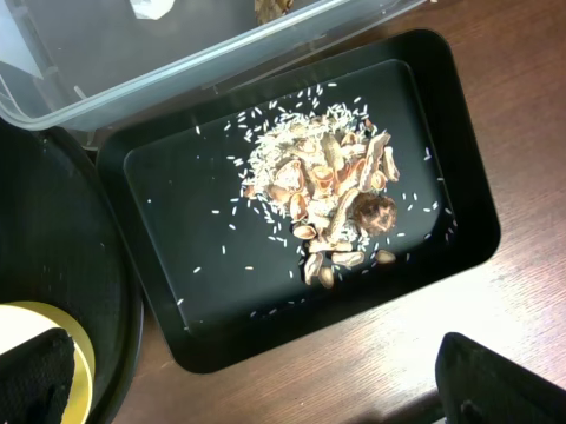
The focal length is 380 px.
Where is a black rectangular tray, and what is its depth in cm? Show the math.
Location: (247, 310)
Opposite edges: (135, 262), (474, 140)
Apparent span = sqrt((474 - 135)**2 + (262 - 140)**2) = 360 px
Actual span ~ 27.4 cm
Depth = focal length * actual span / apparent span = 380 * 27.4 / 360 = 28.9 cm
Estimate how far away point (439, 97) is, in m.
0.303
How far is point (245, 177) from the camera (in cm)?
31.0
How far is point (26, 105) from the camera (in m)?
0.210
